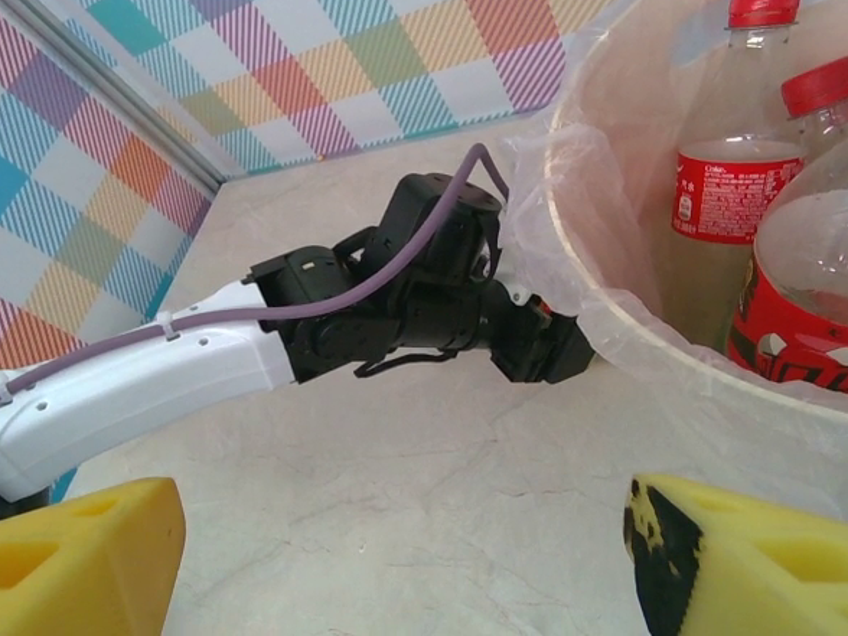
### Right or left? Which way must the red label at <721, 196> be moved for it to appear horizontally centred in the photo?
left

### With the gripper held still, toward which side of the image should the bin at <587, 231> be moved to come in line with it?
left

### Tell me: left or right, which way does the red cap at <772, 5> have to move in this photo to be in line with the gripper?
left

### Does moving the gripper forward 33 cm result in the fingertips stopping short of the bin at <587, 231>? Reply YES or NO.
NO

